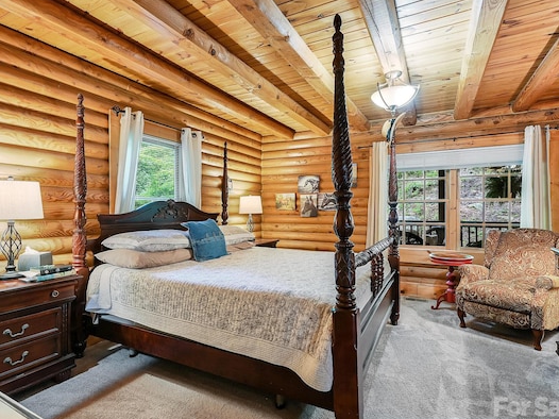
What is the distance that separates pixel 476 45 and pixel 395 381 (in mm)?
2609

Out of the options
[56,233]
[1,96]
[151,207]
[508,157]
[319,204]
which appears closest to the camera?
[1,96]

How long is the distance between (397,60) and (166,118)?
2636 millimetres

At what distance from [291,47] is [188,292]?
1.98 m

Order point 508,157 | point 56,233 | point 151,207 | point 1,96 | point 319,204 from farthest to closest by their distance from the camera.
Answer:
1. point 319,204
2. point 508,157
3. point 151,207
4. point 56,233
5. point 1,96

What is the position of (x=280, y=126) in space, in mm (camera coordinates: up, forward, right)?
(1403, 5280, -6)

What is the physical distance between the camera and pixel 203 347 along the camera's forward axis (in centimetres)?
210

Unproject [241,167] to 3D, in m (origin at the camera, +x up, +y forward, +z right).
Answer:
(0.72, 5.38, -0.66)

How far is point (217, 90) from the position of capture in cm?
378

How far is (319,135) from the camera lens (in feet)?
17.9

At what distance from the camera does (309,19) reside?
91.8 inches

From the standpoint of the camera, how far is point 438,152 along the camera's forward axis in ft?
15.6

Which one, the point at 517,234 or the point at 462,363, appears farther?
the point at 517,234

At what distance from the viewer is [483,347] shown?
3.03 metres

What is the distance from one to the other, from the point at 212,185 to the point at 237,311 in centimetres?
299

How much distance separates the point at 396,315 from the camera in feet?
11.7

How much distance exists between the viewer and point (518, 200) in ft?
14.8

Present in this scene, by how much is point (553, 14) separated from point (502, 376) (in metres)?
2.68

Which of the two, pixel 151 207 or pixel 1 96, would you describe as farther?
pixel 151 207

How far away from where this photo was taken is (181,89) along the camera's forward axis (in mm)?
3533

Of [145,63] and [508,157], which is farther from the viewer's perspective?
[508,157]

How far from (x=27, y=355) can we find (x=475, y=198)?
5.34 meters

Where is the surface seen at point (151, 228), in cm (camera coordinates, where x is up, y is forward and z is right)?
(-20, 338, -141)
